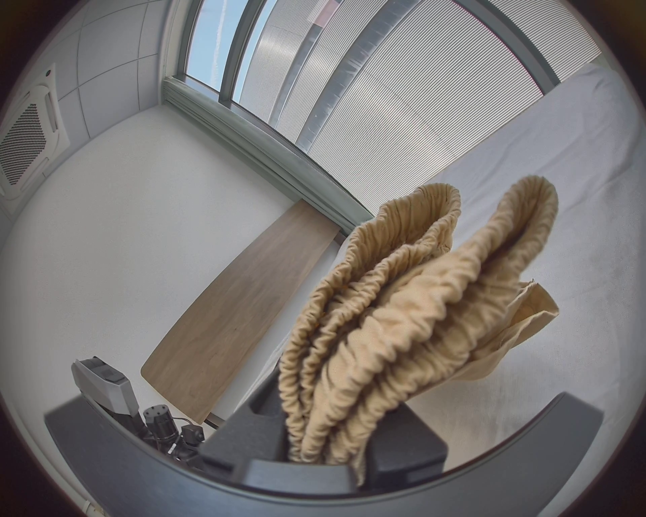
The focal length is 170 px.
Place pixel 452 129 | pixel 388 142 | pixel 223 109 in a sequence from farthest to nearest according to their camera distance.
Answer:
pixel 223 109 > pixel 388 142 > pixel 452 129

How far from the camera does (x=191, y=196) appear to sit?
98.4 centimetres

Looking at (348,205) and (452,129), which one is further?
(348,205)

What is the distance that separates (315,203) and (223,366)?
116.5 centimetres

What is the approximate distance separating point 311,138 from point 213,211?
32.71 inches

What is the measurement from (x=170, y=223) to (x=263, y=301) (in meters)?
0.772

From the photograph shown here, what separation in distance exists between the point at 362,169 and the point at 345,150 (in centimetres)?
16.5

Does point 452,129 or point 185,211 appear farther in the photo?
point 185,211

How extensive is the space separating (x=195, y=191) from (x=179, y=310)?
801 mm

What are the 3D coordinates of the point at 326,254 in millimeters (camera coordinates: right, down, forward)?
(28, -27, 1240)

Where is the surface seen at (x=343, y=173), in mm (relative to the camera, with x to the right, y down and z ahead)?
(147, -593, 1140)

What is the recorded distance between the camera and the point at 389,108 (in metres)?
0.722

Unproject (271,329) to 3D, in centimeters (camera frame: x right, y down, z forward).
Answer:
(-27.5, 38.0, 88.4)

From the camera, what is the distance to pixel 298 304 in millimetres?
1001

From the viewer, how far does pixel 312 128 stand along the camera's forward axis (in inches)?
39.65

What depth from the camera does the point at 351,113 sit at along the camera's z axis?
83.4cm

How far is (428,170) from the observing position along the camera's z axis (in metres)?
0.843

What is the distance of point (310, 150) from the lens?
1.139 metres

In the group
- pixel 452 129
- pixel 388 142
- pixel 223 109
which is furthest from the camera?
pixel 223 109

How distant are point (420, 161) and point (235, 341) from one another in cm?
138.2

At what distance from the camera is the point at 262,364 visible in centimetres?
78.6

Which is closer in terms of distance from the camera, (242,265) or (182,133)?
(242,265)

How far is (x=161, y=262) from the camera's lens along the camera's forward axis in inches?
30.10
